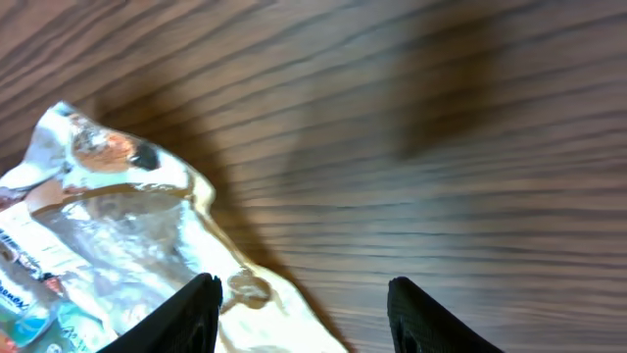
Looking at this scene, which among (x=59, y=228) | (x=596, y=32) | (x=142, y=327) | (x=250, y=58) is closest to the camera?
(x=142, y=327)

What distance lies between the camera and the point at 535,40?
0.09 metres

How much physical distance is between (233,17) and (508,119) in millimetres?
102

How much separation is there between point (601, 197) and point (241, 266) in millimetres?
149

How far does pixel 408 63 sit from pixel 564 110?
51 mm

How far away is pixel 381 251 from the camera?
142 millimetres

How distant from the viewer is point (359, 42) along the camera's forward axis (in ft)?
0.35

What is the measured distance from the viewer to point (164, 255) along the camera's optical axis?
0.15m

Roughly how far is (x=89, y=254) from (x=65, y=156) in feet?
0.17

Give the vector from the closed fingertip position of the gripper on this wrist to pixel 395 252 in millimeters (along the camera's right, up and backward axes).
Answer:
(38, 1, -45)

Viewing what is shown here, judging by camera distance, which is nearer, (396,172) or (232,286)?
(396,172)

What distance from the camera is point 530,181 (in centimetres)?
11.2

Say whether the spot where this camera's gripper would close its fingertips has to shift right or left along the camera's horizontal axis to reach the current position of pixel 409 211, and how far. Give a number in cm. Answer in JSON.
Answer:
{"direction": "right", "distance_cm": 4.1}

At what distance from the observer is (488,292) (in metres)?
0.14

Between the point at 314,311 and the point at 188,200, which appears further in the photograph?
the point at 314,311

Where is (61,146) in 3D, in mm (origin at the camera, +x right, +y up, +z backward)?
(-101, 12, -127)

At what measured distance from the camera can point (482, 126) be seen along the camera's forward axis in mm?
108

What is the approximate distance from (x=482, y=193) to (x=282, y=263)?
0.10 meters

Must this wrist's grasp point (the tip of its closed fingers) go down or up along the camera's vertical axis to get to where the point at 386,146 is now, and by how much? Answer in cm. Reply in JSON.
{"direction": "up", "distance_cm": 4.6}

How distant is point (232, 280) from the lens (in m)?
0.16

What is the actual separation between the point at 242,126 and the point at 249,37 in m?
0.04

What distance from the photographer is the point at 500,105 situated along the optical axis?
10.4 cm

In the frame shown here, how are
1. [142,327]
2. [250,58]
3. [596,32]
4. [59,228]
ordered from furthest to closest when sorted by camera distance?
1. [59,228]
2. [250,58]
3. [596,32]
4. [142,327]

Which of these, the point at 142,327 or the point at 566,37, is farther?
the point at 566,37

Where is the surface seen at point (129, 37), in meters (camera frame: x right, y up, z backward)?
(-0.074, 0.056, -0.128)

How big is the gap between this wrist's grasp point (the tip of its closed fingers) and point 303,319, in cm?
8.7

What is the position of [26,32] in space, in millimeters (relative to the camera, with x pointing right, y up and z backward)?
(-126, 63, -141)
